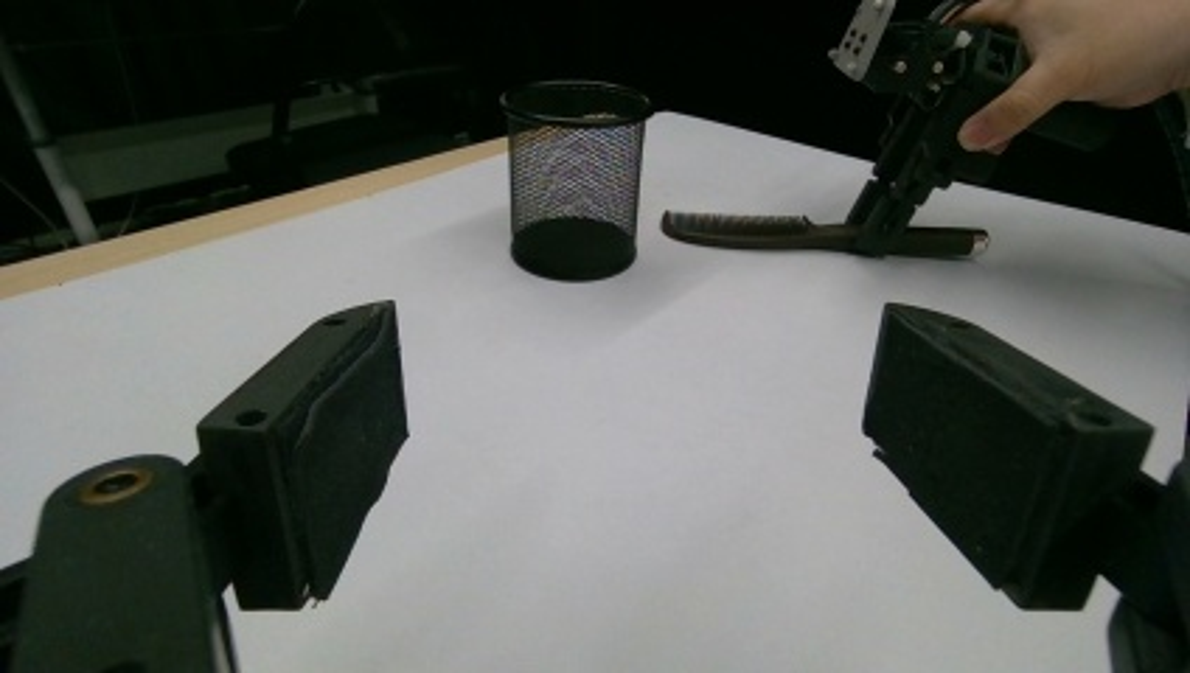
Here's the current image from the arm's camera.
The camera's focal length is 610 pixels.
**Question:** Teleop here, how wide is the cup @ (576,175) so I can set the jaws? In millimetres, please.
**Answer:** I'd put it at 76 mm.

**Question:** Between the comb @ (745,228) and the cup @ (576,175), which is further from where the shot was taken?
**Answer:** That's the comb.

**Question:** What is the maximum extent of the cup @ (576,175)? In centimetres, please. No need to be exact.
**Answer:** I'd guess 13 cm.

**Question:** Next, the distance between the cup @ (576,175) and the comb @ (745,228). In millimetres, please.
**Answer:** Estimated: 141 mm.

